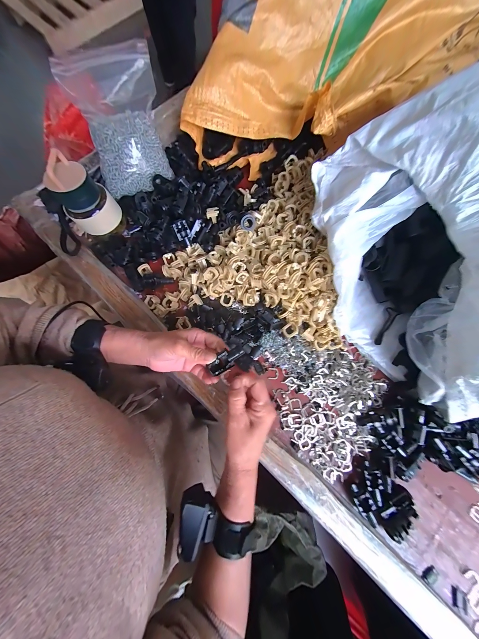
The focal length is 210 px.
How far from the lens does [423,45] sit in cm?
34.4

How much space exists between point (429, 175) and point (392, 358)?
27.3cm

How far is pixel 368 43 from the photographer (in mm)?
356

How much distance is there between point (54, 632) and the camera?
0.115 m

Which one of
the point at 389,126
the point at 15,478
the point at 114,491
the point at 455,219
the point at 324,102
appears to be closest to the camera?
the point at 15,478

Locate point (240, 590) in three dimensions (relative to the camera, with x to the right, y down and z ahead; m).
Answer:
(0.001, 0.293, 0.223)

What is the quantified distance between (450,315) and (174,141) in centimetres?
62.0

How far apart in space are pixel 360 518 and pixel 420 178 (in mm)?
489

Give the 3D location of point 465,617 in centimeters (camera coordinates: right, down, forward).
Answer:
(31.0, 41.0, 28.3)

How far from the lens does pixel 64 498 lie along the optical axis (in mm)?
150

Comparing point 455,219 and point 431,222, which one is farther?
point 431,222

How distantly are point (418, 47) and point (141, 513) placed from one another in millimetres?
747

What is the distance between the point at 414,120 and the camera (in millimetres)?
273

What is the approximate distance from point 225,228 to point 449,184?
319 mm

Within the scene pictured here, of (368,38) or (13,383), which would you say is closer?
(13,383)

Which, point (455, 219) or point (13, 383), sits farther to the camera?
point (455, 219)

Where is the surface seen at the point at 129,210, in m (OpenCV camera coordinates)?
(-0.222, -0.220, 0.416)

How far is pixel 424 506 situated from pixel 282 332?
13.48 inches

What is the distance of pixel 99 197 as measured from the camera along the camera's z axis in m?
0.347

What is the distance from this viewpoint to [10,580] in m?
0.116

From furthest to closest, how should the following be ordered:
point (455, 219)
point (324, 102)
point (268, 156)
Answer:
point (268, 156)
point (324, 102)
point (455, 219)

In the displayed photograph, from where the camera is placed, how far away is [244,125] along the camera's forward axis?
391mm

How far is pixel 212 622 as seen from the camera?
20.8 centimetres
